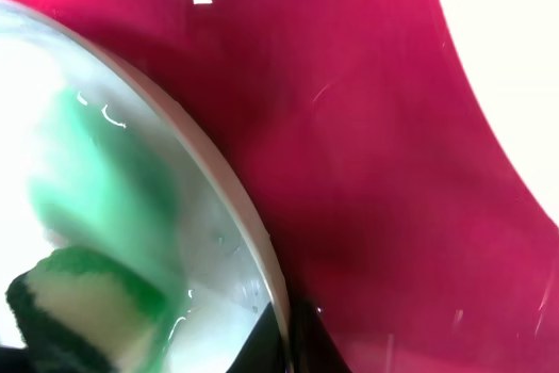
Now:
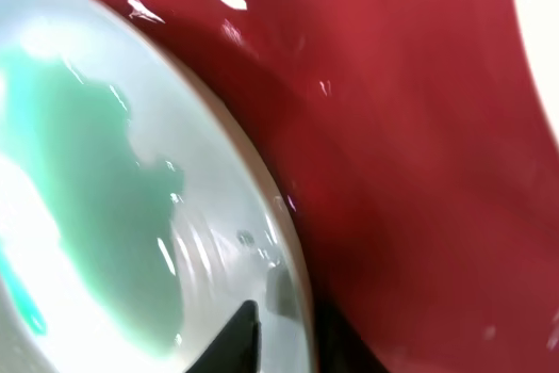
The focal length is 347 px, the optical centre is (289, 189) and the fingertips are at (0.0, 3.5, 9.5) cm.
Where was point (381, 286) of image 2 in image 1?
[348, 272]
